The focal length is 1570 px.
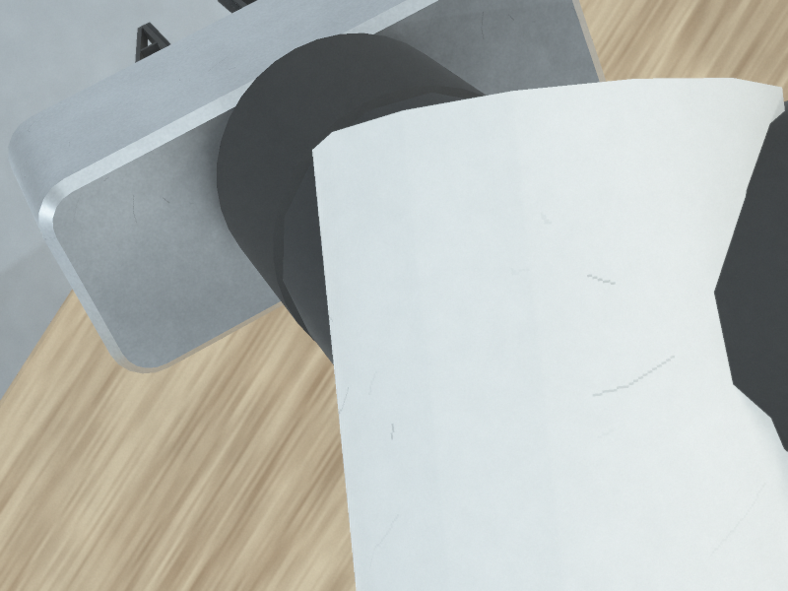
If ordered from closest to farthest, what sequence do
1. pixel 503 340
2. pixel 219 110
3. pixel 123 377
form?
pixel 503 340 → pixel 219 110 → pixel 123 377

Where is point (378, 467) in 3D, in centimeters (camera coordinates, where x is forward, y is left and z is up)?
(24.7, 0.2, -2.7)

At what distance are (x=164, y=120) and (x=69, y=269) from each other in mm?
40

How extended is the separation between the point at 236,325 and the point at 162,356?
0.019m

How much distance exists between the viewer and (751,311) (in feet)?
0.764

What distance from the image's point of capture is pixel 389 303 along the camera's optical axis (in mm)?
243

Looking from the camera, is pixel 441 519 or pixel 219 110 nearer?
pixel 441 519

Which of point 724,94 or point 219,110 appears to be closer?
point 724,94

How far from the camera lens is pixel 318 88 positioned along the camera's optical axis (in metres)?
0.331

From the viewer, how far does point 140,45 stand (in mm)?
488

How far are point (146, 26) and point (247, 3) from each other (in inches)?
1.45

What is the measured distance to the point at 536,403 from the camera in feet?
0.751

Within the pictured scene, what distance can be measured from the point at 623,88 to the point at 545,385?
0.148 feet

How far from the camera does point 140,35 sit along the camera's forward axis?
49.7 centimetres

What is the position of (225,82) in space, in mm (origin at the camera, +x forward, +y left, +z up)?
(364, 39, 50)

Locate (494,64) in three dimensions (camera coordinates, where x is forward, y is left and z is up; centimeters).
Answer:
(37.6, -2.4, 5.5)

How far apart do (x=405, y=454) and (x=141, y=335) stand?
0.144m

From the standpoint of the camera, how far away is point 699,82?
0.236 m

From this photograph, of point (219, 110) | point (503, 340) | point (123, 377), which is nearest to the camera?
point (503, 340)

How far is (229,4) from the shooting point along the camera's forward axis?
49.1 cm

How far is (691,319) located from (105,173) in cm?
16.5

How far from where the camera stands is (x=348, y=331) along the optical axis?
254 mm
